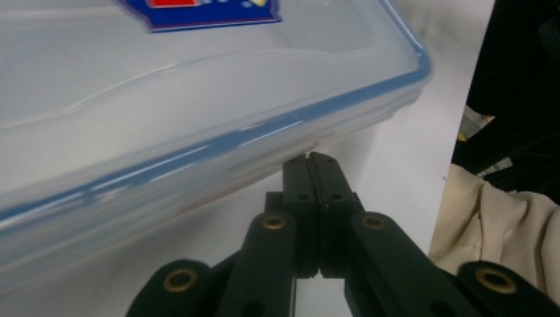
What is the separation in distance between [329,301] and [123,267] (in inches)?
3.58

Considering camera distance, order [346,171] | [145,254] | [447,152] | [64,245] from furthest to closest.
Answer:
1. [447,152]
2. [346,171]
3. [145,254]
4. [64,245]

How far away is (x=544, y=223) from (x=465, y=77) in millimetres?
162

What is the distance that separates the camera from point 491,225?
27.1cm

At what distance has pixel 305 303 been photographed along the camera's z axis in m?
0.131

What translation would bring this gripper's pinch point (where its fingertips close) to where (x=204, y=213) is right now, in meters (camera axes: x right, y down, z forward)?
(-0.044, 0.017, 0.015)

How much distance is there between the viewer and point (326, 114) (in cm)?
12.1

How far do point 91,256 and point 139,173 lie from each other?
38 mm

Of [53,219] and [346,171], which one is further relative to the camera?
[346,171]

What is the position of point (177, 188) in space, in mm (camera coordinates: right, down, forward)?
(-34, 10, 93)

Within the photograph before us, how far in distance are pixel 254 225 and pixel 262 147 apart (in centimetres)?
3.8

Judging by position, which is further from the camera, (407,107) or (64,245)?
(407,107)

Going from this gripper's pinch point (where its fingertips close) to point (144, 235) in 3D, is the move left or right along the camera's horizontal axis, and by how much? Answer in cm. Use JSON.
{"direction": "left", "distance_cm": 6.1}

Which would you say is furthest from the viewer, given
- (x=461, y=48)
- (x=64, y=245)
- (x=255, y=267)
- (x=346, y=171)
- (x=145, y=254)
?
(x=461, y=48)

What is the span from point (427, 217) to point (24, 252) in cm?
19.4

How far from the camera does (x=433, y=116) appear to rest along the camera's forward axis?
0.226 m

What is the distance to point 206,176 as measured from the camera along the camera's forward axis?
0.097 meters

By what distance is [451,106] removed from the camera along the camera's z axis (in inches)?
9.56

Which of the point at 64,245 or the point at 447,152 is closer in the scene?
the point at 64,245

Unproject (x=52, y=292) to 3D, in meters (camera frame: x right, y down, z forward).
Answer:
(-0.072, 0.042, 0.089)

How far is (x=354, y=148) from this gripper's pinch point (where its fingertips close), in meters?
0.078

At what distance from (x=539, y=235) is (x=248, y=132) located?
317 mm

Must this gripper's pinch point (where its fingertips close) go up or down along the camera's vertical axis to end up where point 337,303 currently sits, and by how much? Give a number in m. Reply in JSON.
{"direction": "down", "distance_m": 0.062}

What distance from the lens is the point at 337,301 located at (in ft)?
0.448

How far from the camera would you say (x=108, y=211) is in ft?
0.275

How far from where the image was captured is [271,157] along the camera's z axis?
11.6 cm

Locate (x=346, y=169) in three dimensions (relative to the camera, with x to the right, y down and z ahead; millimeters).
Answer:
(40, 7, 172)
